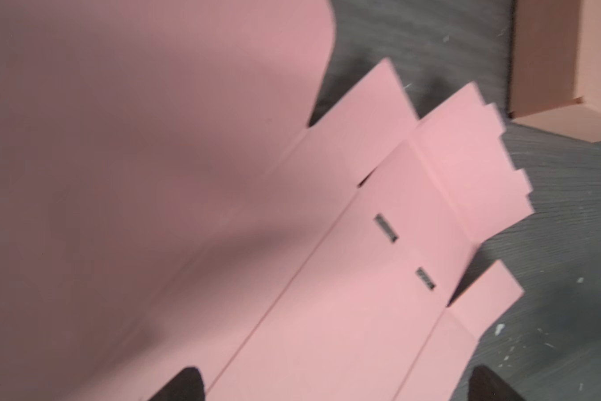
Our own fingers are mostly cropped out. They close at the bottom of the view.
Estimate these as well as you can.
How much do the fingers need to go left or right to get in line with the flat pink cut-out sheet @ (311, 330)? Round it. 0.01 m to the left
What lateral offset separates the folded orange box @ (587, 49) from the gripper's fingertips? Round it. 0.15 m to the right
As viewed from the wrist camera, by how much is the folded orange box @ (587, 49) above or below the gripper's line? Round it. 0.09 m up
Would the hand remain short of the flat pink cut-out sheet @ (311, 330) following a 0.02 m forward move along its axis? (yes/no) yes
